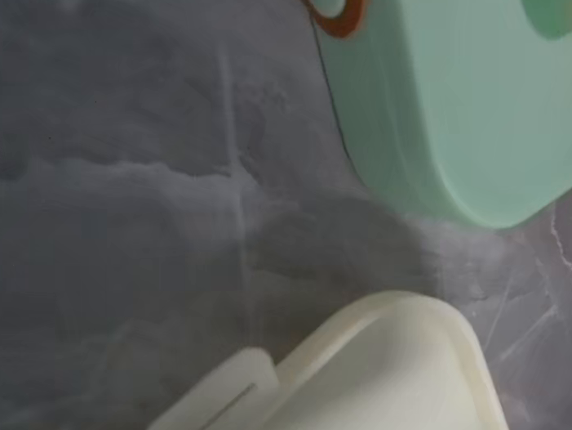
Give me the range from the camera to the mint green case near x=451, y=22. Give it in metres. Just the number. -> 0.096
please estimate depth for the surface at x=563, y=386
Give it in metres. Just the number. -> 0.171
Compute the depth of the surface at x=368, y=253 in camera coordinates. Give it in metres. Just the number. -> 0.126
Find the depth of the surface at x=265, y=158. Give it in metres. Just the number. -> 0.112
